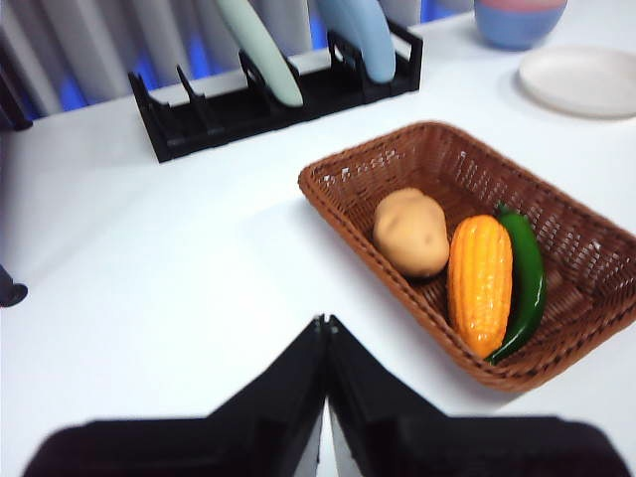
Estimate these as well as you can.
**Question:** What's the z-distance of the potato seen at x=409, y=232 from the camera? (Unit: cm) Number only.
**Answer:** 38.0

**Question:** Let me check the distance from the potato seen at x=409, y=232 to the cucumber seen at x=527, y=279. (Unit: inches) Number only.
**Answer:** 4.1

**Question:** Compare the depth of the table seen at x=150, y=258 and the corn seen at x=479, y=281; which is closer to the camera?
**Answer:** corn

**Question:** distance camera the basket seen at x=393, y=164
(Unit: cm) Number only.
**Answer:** 51.0

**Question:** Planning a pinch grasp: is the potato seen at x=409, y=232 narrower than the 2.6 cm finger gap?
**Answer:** Nope.

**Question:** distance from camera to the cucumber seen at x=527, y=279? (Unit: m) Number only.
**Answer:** 0.379

